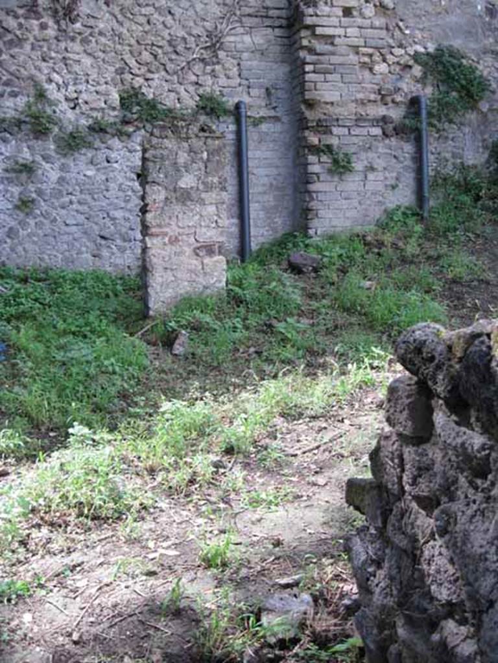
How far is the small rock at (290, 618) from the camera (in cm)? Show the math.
Opposite edges: (260, 613), (313, 613)
Physical size ~ 19.7 cm
Apparent size = 313 - 260 = 53 px
Focal length ~ 770 px
Depth = focal length * physical size / apparent size = 770 * 19.7 / 53 = 286.2 cm
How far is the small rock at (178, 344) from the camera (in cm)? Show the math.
Opposite edges: (186, 331), (175, 355)
Physical size ~ 23.1 cm
Apparent size = sqrt((186 - 175)**2 + (355 - 331)**2) = 26 px
Depth = focal length * physical size / apparent size = 770 * 23.1 / 26 = 684.1 cm
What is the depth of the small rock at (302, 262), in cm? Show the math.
Opposite edges: (287, 262), (321, 262)
Physical size ~ 38.2 cm
Apparent size = 321 - 287 = 34 px
Depth = focal length * physical size / apparent size = 770 * 38.2 / 34 = 865.1 cm
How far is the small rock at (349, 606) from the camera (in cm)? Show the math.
Opposite edges: (350, 597), (350, 616)
Physical size ~ 7.3 cm
Apparent size = 616 - 597 = 19 px
Depth = focal length * physical size / apparent size = 770 * 7.3 / 19 = 295.8 cm
